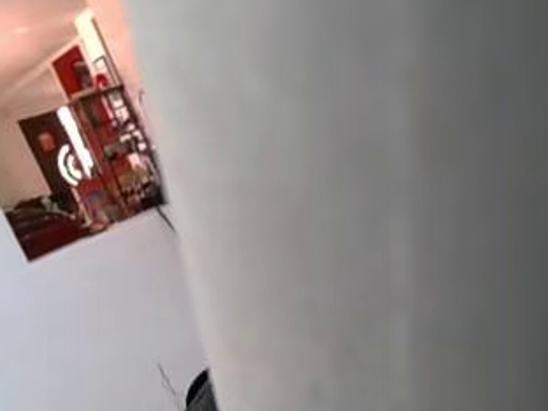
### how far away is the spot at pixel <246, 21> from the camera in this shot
4.8 centimetres

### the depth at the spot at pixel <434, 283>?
4.7 centimetres

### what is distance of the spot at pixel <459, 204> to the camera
4.5 centimetres

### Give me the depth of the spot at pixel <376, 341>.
5.0 centimetres

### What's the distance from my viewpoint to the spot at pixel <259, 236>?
5.3 centimetres

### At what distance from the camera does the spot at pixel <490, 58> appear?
4.2 centimetres

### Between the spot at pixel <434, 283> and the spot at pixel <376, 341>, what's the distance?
0.6 centimetres

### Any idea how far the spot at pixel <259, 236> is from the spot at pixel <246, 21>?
1.5 centimetres

